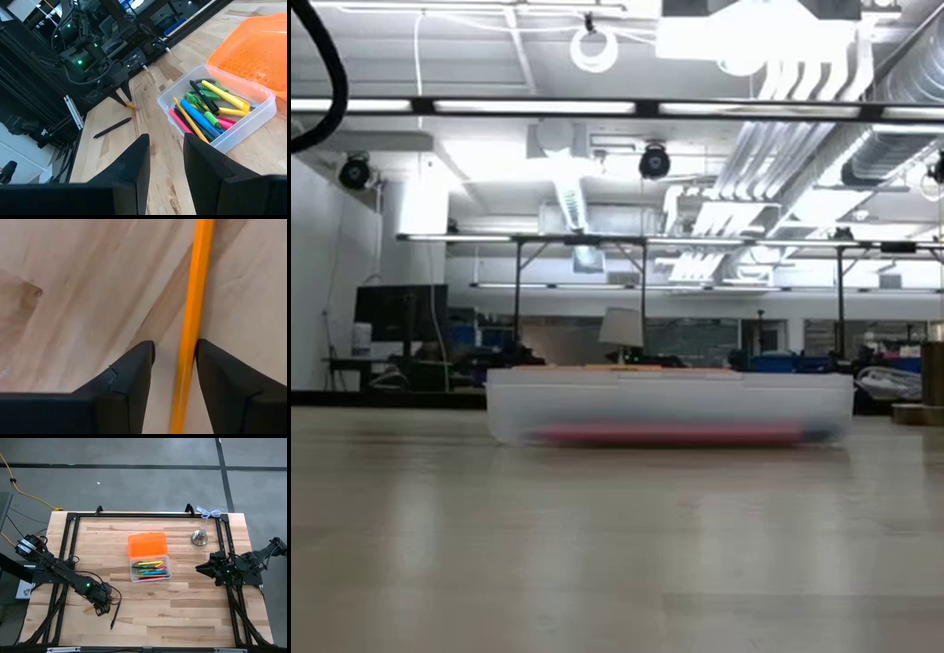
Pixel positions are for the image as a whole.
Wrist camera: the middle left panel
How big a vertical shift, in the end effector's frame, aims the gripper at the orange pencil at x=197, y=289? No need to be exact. Should be 35 mm up.
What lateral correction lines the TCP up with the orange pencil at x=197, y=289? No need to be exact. For the orange pencil at x=197, y=289: 6 mm right.
